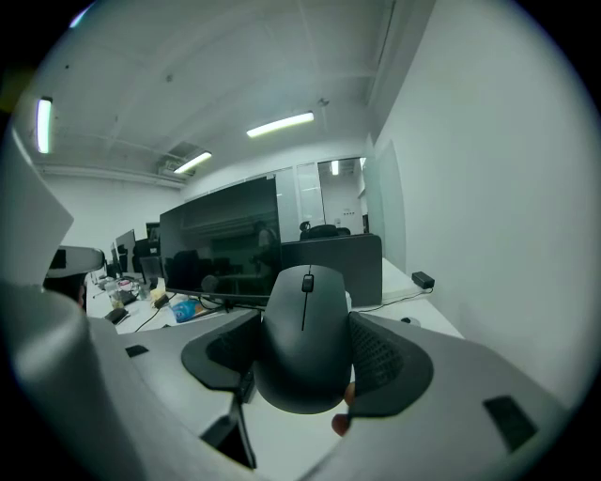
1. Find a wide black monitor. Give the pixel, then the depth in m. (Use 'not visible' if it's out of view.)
x=222, y=246, 0.4 m
